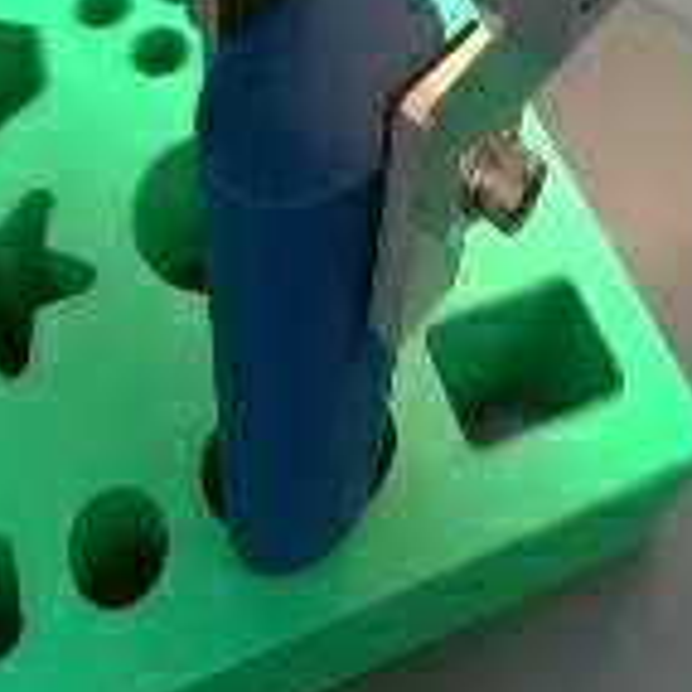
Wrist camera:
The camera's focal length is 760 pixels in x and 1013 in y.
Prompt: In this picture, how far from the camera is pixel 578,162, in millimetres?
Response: Pixel 578,162 sits about 339 mm away.

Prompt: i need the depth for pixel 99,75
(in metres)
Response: It's about 0.268 m away.

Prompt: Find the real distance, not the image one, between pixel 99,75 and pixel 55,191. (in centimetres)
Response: Somewhere around 4.3 cm.

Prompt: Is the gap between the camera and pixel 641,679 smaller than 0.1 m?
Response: nope

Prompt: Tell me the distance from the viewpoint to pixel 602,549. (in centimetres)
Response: Around 24.4 cm.

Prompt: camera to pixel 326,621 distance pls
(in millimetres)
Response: 190 mm.

